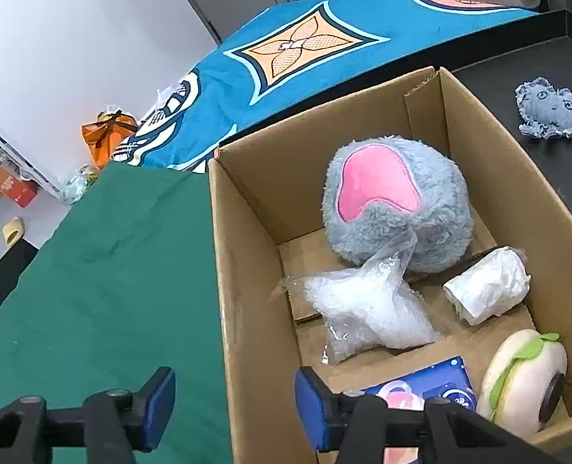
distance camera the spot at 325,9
about 524 mm
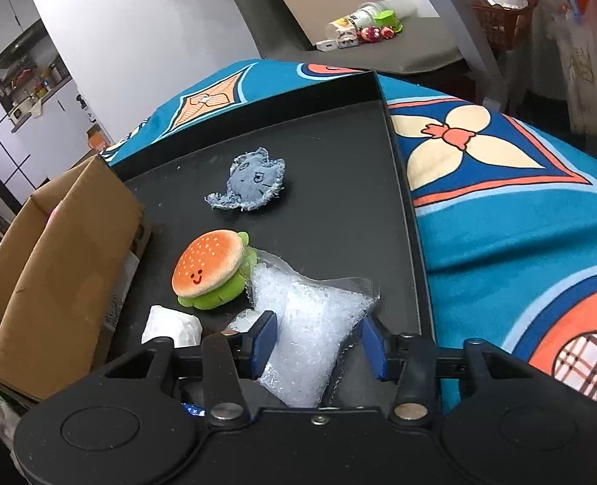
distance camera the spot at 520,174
about 178 mm
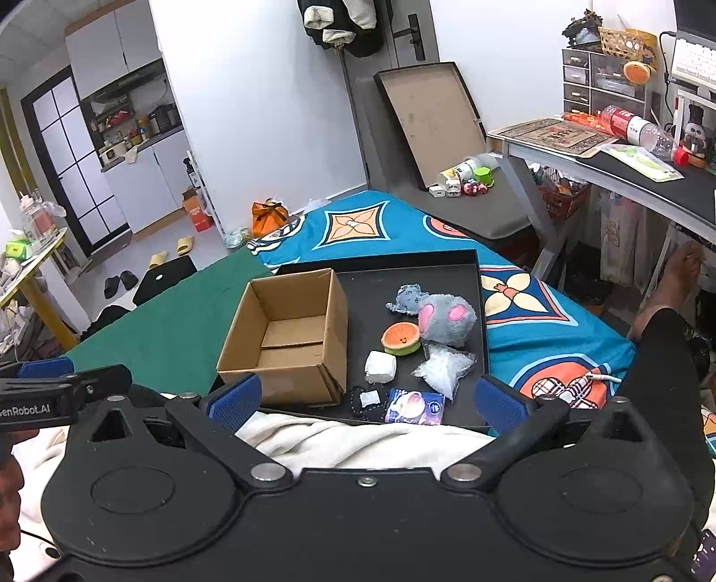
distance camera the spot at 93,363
about 624 mm
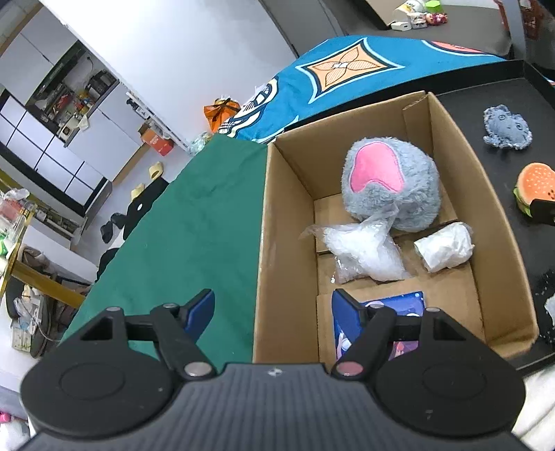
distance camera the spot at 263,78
about 1394 mm
